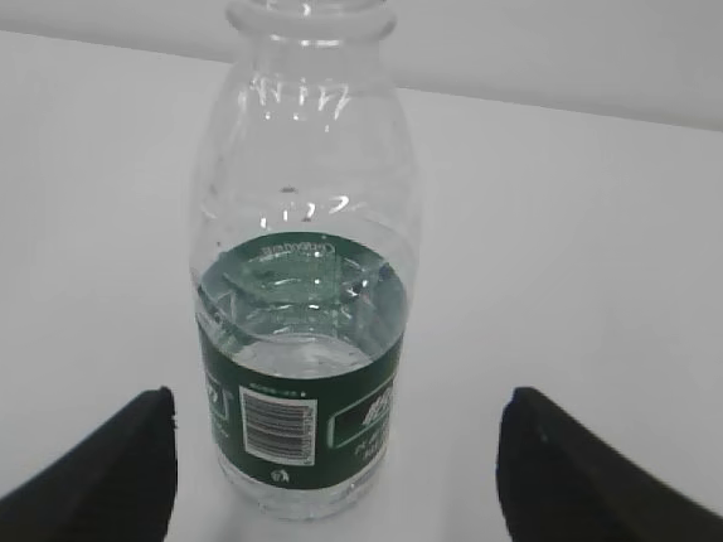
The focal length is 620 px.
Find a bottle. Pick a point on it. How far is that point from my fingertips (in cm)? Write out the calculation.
Where the fingertips would meet: pixel (335, 409), depth ~ 12.1 cm
Bottle: pixel (306, 204), depth ~ 33.7 cm
Ahead = object depth - fingertip depth = 33.7 - 12.1 = 21.6 cm
Right of the fingertips ~ -1.8 cm
Down from the fingertips ~ -6.6 cm
Straight-line distance = sqrt(ahead**2 + right**2 + down**2) = sqrt(21.6**2 + (-1.8)**2 + (-6.6)**2) = 22.7 cm
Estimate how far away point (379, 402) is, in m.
0.17
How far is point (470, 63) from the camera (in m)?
0.45
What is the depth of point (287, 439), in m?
0.17
